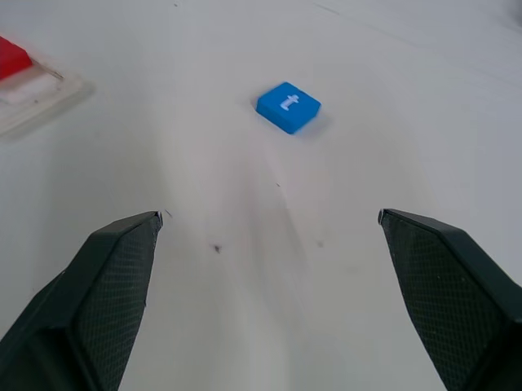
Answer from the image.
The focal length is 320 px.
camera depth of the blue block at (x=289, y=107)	0.219 m
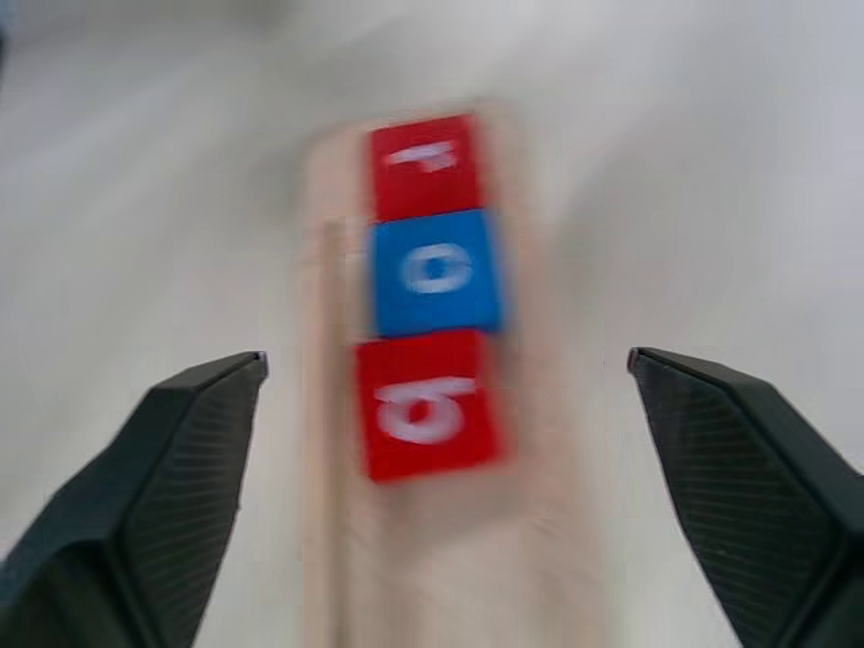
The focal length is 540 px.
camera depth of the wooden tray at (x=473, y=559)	0.123 m
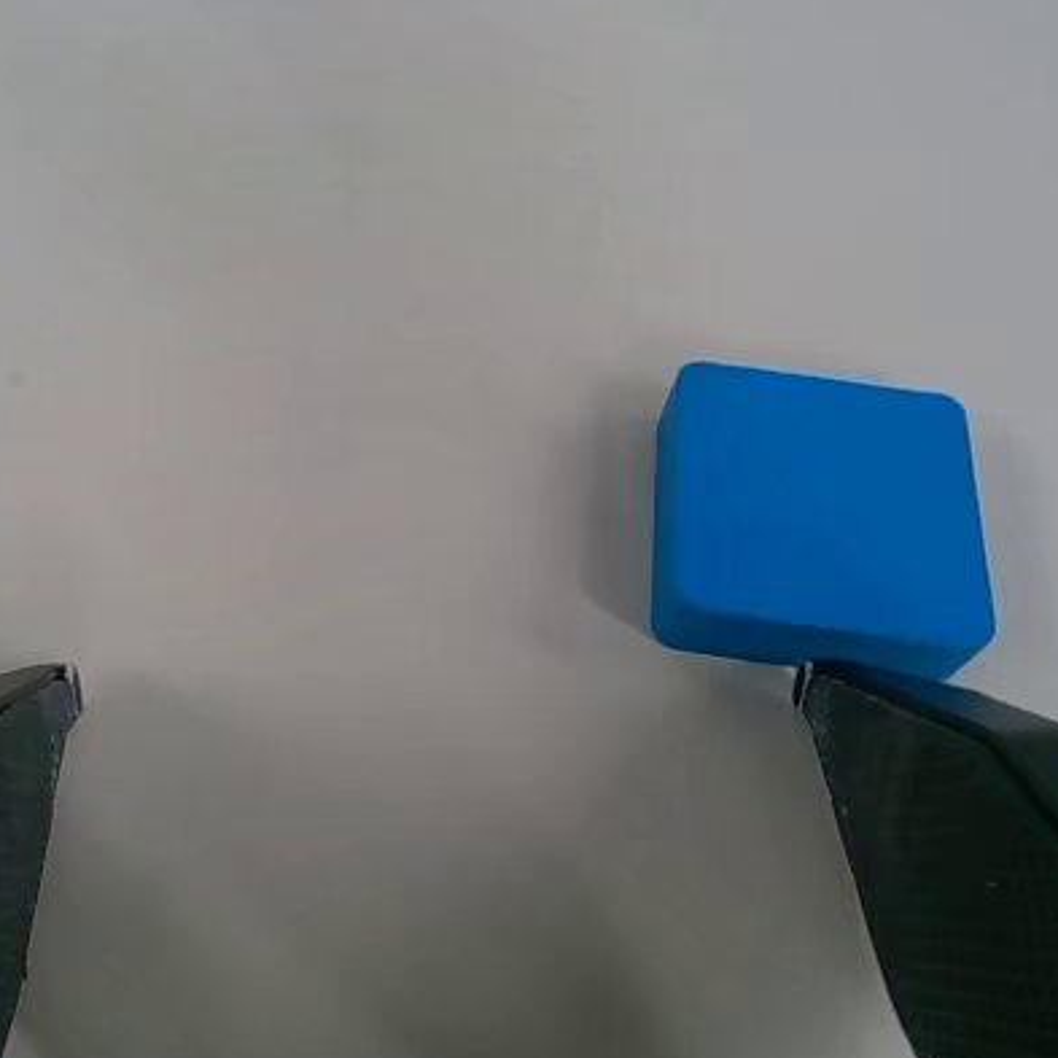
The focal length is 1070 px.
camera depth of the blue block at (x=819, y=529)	0.100 m
